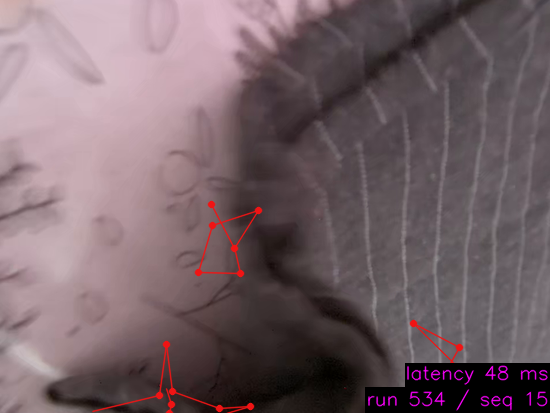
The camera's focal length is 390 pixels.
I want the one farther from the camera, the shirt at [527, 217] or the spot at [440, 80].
shirt at [527, 217]
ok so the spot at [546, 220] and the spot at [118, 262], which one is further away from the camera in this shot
spot at [546, 220]
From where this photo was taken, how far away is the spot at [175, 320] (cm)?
8.3
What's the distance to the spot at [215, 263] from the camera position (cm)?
8.3
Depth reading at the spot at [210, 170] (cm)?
7.4
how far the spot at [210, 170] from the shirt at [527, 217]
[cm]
9.8
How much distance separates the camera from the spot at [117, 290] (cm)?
7.2
